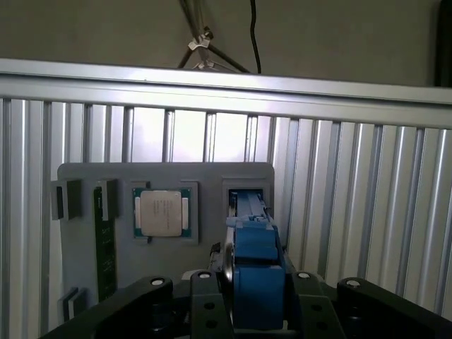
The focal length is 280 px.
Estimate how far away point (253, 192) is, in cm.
23.1
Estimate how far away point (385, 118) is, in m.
0.275
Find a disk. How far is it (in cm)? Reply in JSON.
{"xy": [254, 271], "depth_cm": 10.9}
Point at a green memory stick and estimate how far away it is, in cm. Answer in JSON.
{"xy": [106, 247], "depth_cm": 25.8}
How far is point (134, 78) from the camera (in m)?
0.270
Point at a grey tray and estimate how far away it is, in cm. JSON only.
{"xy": [163, 173], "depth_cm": 26.5}
